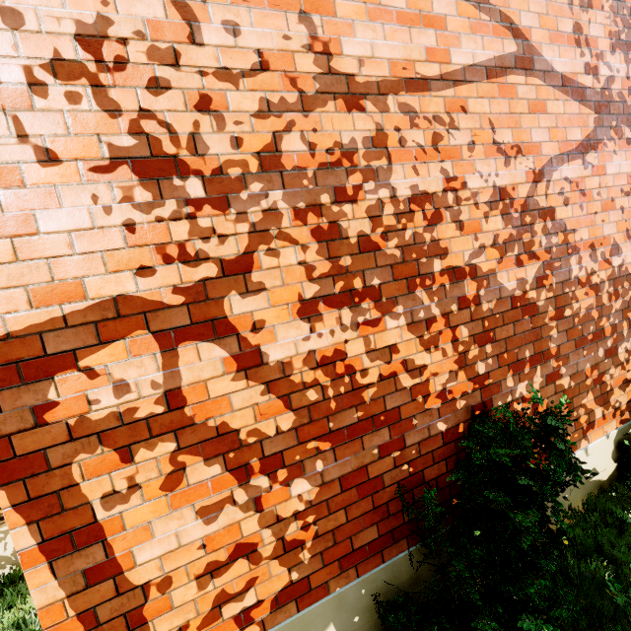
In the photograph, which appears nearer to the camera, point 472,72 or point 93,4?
point 93,4

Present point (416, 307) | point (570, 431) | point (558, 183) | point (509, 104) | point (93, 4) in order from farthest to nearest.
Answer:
1. point (570, 431)
2. point (558, 183)
3. point (509, 104)
4. point (416, 307)
5. point (93, 4)

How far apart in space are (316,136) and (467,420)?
8.72 feet

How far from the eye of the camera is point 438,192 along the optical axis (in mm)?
2592

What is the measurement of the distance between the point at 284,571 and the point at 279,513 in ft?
1.46

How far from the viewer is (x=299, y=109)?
2.13 meters

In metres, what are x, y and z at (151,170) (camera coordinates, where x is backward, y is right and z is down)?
(-1.84, -0.96, -0.85)

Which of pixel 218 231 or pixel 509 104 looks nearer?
pixel 218 231

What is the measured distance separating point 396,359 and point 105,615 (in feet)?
8.07

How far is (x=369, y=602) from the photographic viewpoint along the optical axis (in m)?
2.55

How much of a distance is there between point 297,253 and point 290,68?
122 centimetres

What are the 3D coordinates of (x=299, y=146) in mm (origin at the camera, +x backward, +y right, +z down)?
(-2148, -111, -1151)

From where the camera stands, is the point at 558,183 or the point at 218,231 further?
the point at 558,183

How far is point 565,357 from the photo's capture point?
329 centimetres

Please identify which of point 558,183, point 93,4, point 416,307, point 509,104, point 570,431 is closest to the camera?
point 93,4

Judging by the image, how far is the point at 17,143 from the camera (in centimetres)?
161

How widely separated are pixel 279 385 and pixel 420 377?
120 centimetres

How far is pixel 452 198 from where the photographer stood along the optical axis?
8.68ft

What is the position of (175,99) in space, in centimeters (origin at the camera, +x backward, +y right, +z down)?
(-186, -82, -128)

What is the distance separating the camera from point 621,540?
3188mm

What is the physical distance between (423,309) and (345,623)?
8.40ft

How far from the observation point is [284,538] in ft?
7.39

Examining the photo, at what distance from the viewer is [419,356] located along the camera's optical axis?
8.55 feet
